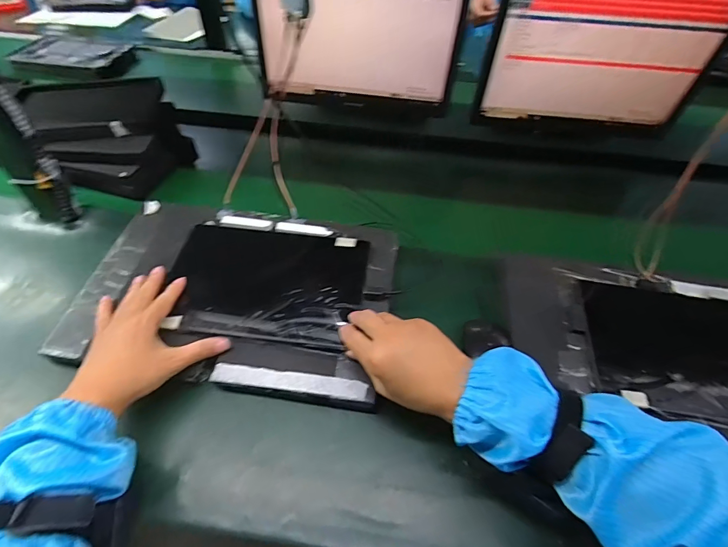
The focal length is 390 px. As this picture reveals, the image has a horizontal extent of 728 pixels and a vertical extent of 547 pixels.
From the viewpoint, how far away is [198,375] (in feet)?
1.448

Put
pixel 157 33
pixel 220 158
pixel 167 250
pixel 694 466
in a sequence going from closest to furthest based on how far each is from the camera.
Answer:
pixel 694 466, pixel 167 250, pixel 220 158, pixel 157 33

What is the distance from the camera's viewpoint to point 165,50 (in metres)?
1.021

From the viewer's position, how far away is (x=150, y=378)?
39.6 centimetres

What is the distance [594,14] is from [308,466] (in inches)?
25.84

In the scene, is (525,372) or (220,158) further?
(220,158)

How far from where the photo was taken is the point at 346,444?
417mm

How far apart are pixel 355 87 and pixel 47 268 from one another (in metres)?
0.588

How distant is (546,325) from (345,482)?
0.996 feet

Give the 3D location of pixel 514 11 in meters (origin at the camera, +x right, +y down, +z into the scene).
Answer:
(0.232, -0.402, 0.601)

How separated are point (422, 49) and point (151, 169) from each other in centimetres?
49.6

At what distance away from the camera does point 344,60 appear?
2.349 feet

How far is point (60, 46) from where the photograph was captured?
0.966 m

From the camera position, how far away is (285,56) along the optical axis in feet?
2.365

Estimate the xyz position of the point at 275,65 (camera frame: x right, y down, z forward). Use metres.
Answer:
(-0.167, -0.388, 0.732)

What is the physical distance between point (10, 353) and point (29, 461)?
24.0cm

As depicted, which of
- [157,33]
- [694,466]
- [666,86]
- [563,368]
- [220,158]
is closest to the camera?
[694,466]

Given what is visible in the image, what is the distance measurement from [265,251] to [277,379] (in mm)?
184

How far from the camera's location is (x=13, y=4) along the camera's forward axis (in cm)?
115.3

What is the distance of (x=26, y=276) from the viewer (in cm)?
55.1

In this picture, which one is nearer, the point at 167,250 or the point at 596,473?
the point at 596,473

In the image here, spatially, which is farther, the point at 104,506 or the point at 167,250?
the point at 167,250

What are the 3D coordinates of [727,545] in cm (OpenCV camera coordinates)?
(24.0, 18.0, 25.8)
